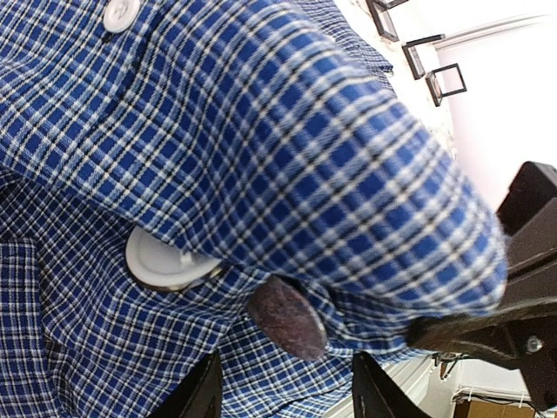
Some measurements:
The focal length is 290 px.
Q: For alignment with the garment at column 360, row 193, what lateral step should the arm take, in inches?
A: Should be 0.5 inches right.
